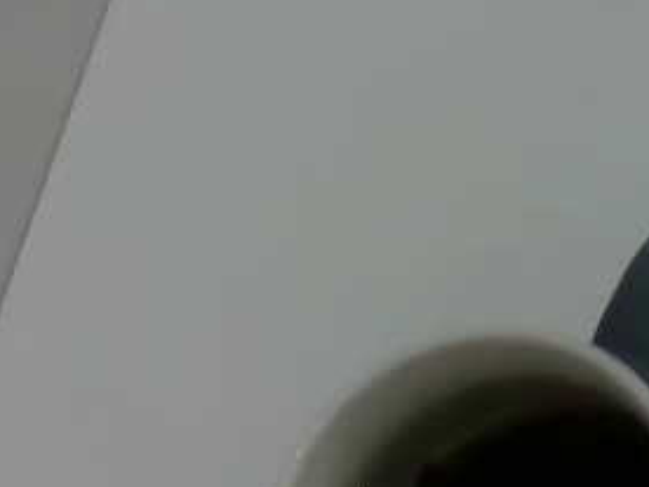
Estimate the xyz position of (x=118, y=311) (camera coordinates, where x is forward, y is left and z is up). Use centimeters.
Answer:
(41.7, 6.0, -2.0)

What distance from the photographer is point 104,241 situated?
0.431 metres

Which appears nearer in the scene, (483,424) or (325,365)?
(483,424)

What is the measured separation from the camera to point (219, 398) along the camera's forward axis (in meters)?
0.389

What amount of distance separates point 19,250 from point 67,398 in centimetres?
5.8

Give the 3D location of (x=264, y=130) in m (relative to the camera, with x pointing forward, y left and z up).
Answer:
(0.419, 0.017, 0.033)

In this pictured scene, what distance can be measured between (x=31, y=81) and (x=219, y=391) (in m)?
0.123

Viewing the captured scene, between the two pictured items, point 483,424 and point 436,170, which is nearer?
point 483,424

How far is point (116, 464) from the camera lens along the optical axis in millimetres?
396

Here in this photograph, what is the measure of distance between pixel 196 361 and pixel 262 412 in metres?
0.028

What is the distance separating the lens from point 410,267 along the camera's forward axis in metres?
0.377

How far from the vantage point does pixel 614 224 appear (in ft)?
1.168

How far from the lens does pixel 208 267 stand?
1.338 ft

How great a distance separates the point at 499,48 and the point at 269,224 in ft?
0.261

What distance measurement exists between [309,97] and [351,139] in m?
0.022

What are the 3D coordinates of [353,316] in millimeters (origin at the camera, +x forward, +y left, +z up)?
(379, -8, -19)

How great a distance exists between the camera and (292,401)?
377 mm

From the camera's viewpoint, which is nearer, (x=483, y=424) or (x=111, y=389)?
(x=483, y=424)

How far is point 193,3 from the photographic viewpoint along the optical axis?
0.453 m

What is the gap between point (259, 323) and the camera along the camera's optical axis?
0.392 m

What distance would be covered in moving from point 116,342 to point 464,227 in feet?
0.357
